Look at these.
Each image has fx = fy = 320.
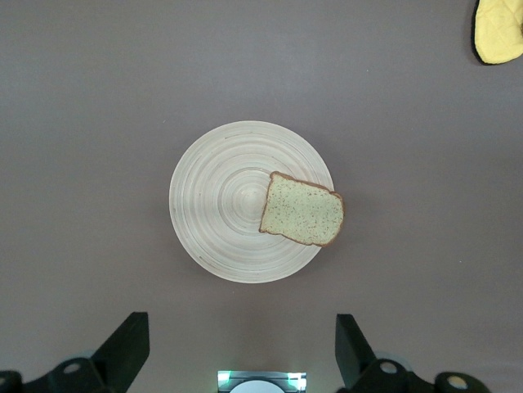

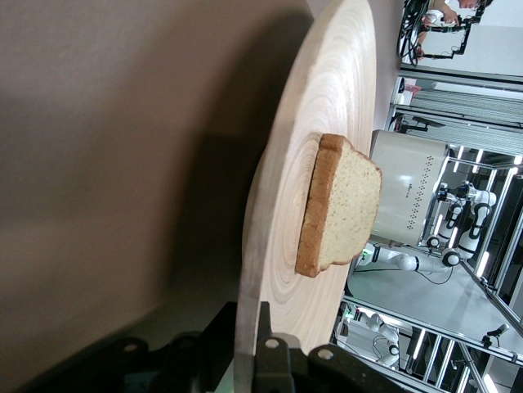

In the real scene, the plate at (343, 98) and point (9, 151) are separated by 192 mm, point to point.
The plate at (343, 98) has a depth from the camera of 213 mm.
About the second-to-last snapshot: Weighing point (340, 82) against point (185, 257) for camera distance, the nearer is point (340, 82).
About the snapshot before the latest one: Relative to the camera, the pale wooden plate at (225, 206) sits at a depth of 597 mm.
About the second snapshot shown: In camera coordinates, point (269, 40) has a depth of 157 mm.
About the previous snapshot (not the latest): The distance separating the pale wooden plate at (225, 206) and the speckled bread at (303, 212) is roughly 147 mm.
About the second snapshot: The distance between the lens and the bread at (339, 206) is 212 mm.
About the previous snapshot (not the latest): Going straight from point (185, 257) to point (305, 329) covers 295 mm.
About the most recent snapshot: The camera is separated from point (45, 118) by 70 mm.
